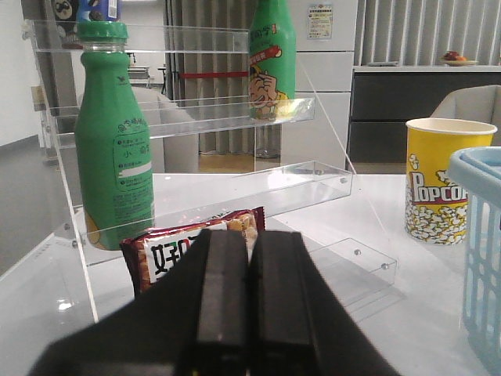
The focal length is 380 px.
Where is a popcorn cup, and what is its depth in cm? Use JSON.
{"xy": [438, 180], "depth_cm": 55.7}
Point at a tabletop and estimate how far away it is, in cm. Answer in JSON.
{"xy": [407, 298], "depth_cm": 46.3}
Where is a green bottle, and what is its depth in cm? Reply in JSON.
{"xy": [116, 141], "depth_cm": 33.8}
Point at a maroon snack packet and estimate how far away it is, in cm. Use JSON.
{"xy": [171, 246], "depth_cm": 33.8}
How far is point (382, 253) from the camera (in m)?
0.56
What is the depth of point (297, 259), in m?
0.10
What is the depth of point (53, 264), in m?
0.54
